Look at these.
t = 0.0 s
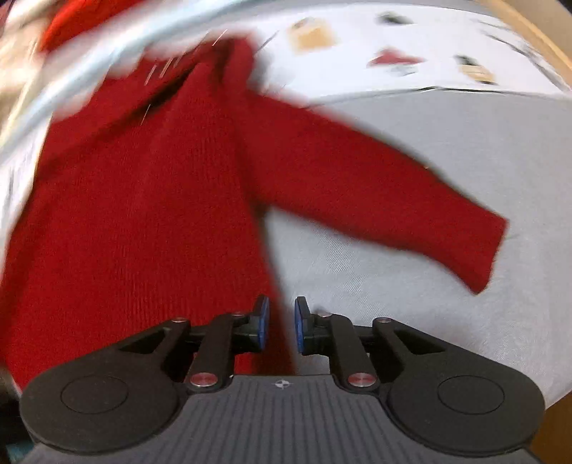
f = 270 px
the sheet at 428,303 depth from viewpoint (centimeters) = 17.8
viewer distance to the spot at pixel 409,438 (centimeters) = 3.7
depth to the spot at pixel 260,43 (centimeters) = 34.7
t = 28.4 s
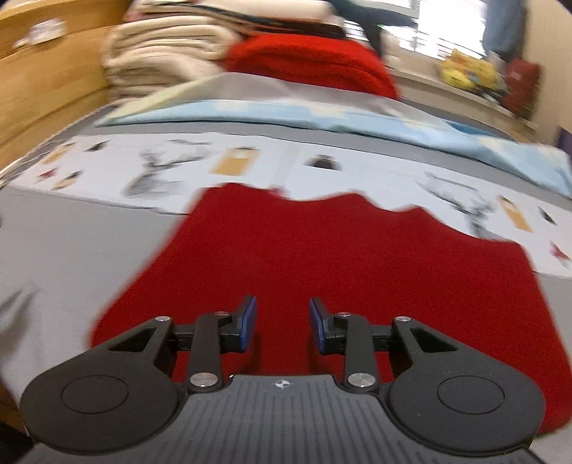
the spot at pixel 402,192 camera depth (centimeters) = 44.7
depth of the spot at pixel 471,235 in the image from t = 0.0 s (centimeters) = 18.7
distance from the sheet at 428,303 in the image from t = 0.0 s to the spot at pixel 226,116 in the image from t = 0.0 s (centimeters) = 25.8
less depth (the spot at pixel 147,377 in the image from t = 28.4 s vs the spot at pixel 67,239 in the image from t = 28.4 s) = spot at pixel 147,377 in the image from t = 28.4 s
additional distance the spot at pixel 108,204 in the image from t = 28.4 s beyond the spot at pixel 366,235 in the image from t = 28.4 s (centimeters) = 7.1
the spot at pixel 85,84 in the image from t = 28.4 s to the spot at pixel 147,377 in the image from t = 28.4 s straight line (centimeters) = 128.2
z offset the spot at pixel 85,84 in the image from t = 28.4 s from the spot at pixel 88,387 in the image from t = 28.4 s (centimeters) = 71.2
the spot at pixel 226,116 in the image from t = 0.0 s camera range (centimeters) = 25.4
